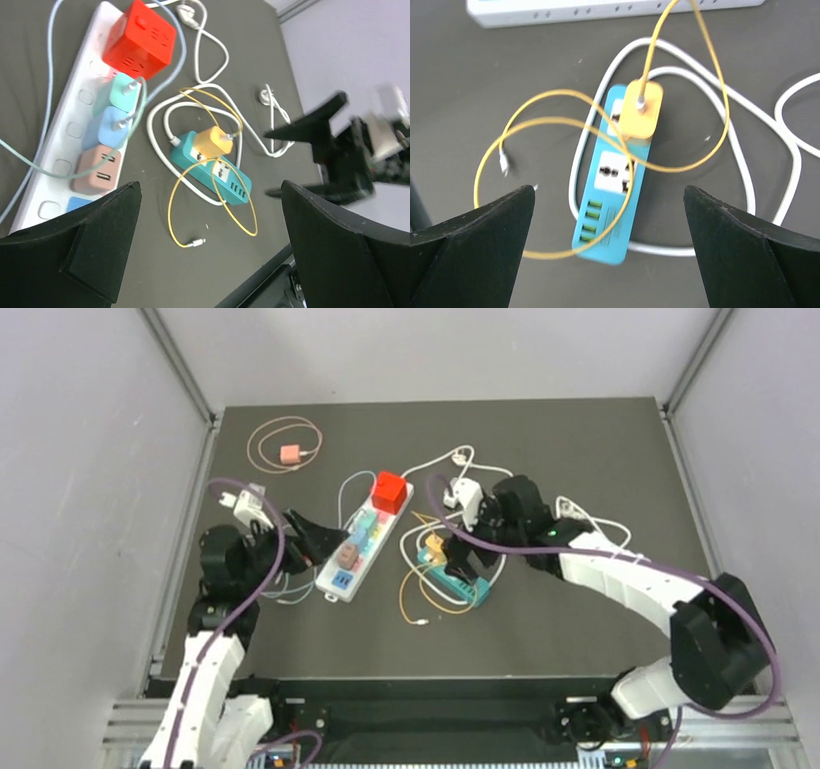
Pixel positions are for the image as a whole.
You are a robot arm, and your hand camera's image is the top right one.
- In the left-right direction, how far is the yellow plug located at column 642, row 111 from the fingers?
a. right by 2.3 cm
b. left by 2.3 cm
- a
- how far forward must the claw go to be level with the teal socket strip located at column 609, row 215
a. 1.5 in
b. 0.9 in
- b
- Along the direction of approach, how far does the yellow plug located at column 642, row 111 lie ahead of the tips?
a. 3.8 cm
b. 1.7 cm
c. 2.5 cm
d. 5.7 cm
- d
